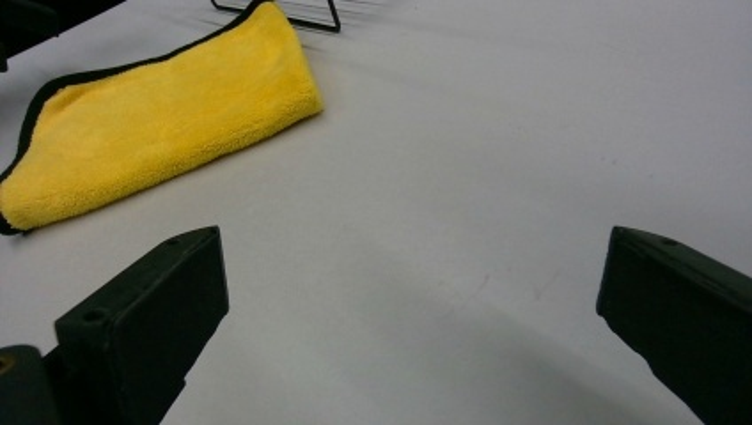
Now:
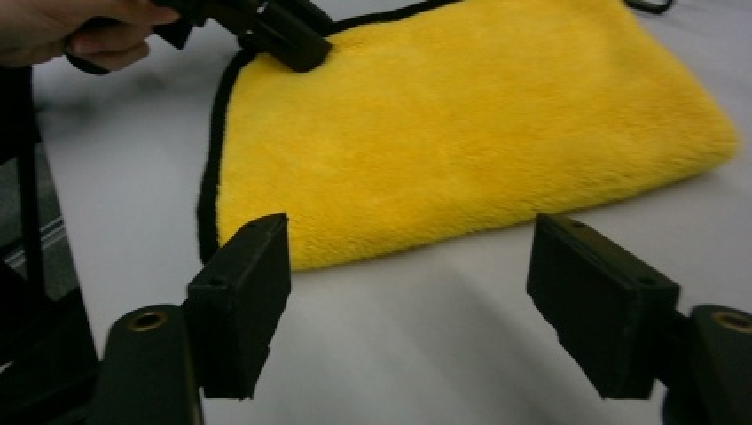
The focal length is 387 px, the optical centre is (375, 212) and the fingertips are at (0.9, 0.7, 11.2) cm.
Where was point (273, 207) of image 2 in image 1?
[40, 179]
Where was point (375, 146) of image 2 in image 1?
[123, 135]
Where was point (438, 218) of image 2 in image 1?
[147, 166]
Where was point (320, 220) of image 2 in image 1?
[71, 181]
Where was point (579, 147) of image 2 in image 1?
[235, 112]
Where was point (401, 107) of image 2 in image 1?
[148, 110]
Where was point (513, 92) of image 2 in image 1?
[214, 90]
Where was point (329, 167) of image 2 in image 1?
[90, 152]
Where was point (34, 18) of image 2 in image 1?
out of view
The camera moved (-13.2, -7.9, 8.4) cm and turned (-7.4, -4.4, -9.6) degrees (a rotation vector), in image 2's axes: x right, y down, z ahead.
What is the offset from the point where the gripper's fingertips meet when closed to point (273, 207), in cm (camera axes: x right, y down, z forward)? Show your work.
Match in image 1: (40, 179)
Lens distortion: small
Without the rotation = (40, 179) rotated by (7.4, 4.4, 9.6) degrees = (94, 80)
Disparity in x = 94 − 273 = -179 px
Pixels from centre = 94 − 375 = -281 px
Depth = (focal length × move right − pixels from centre × move ahead) ÷ disparity = (387 × (-13.2) − (-281) × 8.4) ÷ (-179) = (-5108.4 − (-2360.4)) ÷ (-179) = -2748 ÷ (-179) = 15.4 cm
Right of the camera = (x − centre x) × depth ÷ focal length = (273 − 375) × 15.4 ÷ 387 = -4.1 cm
Down from the camera = (y − centre y) × depth ÷ focal length = (207 − 212) × 15.4 ÷ 387 = -0.2 cm
Offset = (right, down, depth) − fingertips = (-4.1, -0.2, 15.4) − (0.9, 0.7, 11.2) = (-5.0, -0.9, 4.2) cm
Between the fingers? no
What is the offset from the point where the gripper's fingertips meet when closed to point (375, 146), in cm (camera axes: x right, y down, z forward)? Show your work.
Match in image 1: (123, 135)
Lens distortion: small
Without the rotation = (123, 135) rotated by (7.4, 4.4, 9.6) degrees = (174, 47)
Disparity in x = 174 − 375 = -201 px
Pixels from centre = 174 − 375 = -201 px
Depth = (focal length × move right − pixels from centre × move ahead) ÷ disparity = (387 × (-13.2) − (-201) × 8.4) ÷ (-201) = (-5108.4 − (-1688.4)) ÷ (-201) = -3420 ÷ (-201) = 17.0 cm
Right of the camera = (x − centre x) × depth ÷ focal length = (375 − 375) × 17.0 ÷ 387 = 0.0 cm
Down from the camera = (y − centre y) × depth ÷ focal length = (146 − 212) × 17.0 ÷ 387 = -2.9 cm
Offset = (right, down, depth) − fingertips = (0.0, -2.9, 17.0) − (0.9, 0.7, 11.2) = (-0.9, -3.6, 5.8) cm
Between the fingers? no
